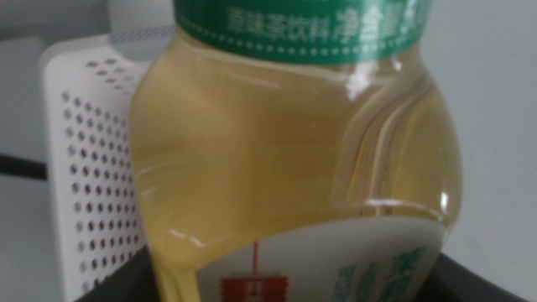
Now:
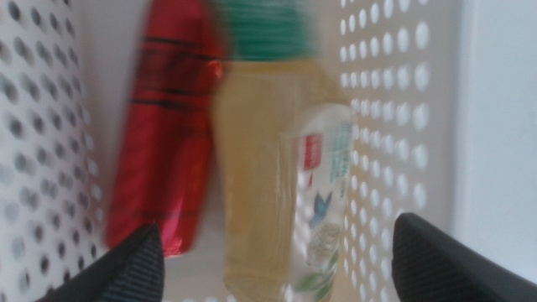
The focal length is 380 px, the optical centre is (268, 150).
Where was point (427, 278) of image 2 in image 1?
on the gripper
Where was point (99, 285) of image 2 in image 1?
on the gripper
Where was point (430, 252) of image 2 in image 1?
on the gripper
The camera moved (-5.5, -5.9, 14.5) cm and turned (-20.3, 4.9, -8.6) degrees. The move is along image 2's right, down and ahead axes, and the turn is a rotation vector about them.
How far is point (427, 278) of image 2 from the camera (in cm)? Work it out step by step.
Match in image 1: it moves with the camera, so can't triangulate
Estimated depth ≈ 9.8 cm
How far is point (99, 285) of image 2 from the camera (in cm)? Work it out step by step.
Match in image 1: it moves with the camera, so can't triangulate
Estimated depth ≈ 8.2 cm
